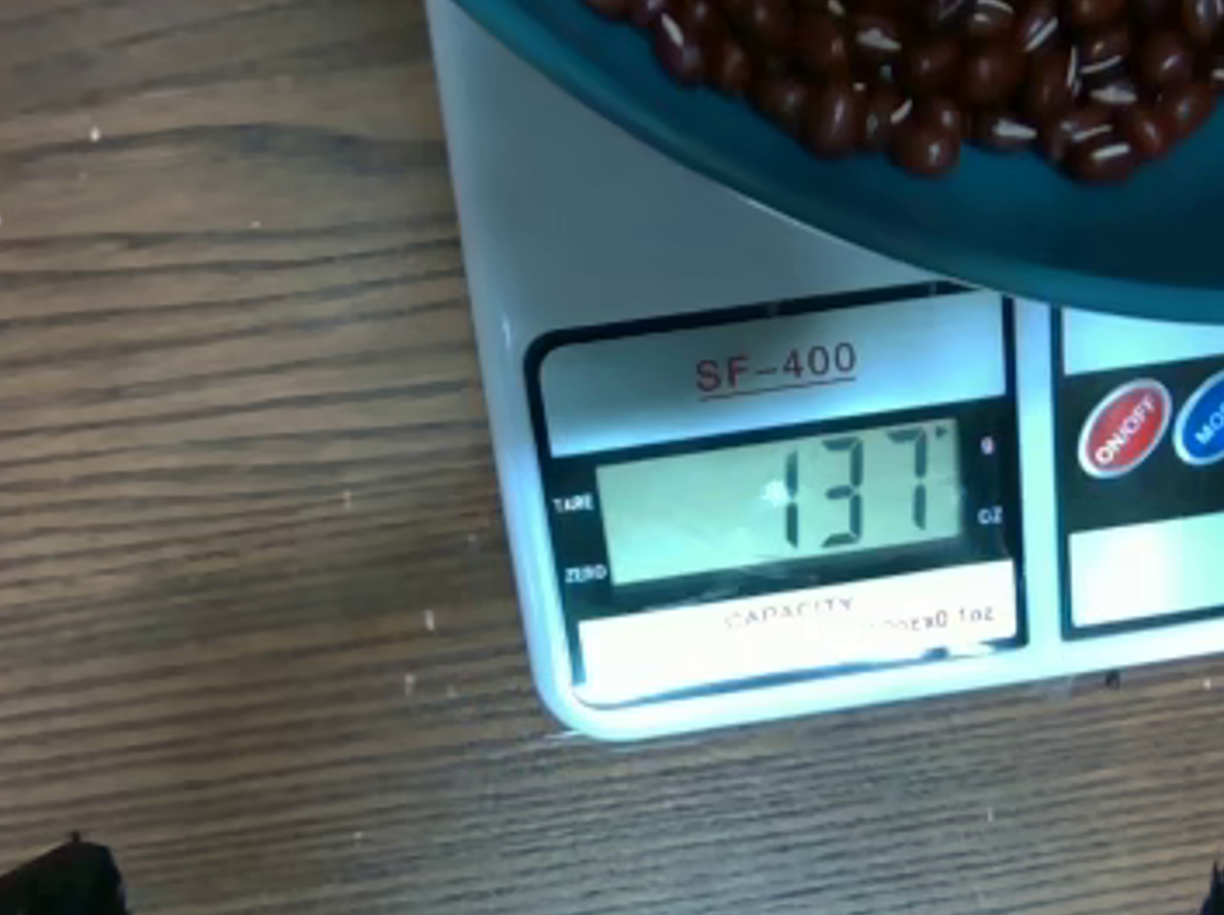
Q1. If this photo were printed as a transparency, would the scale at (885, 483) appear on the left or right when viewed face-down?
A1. left

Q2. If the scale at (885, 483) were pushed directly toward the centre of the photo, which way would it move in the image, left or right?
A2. left

